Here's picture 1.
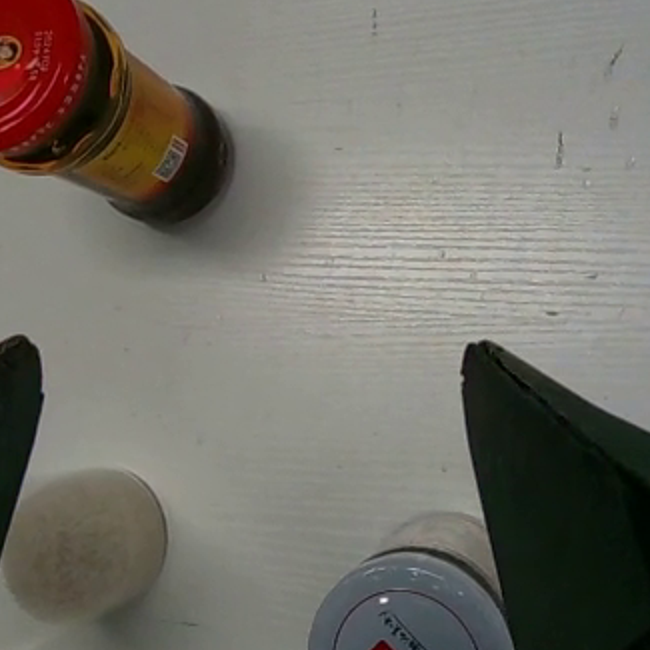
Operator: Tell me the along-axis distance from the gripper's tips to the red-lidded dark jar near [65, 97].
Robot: 0.122m
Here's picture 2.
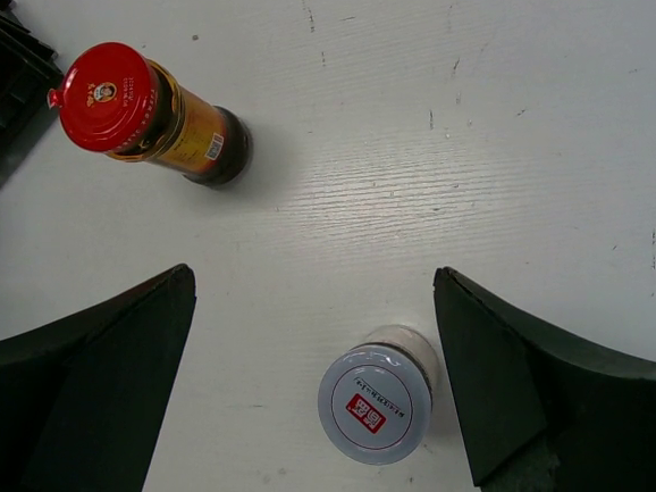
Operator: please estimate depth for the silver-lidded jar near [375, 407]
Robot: 0.237m
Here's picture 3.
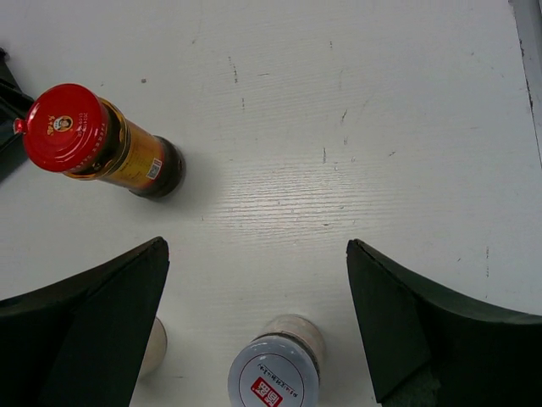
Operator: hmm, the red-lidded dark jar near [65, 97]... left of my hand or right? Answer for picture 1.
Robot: left
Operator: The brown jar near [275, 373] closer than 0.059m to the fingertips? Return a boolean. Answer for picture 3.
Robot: false
